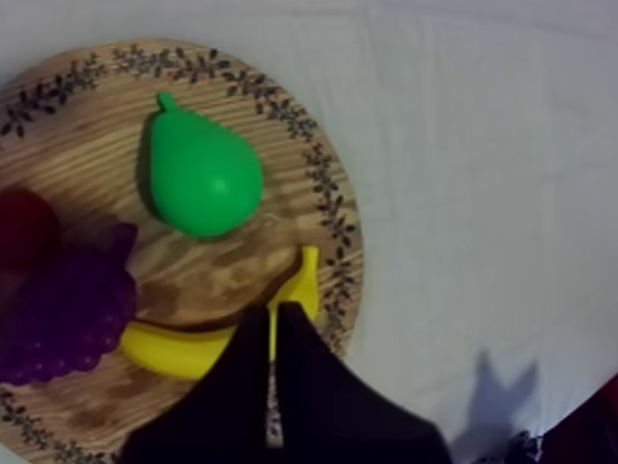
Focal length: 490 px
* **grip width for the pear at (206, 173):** 7.7 cm
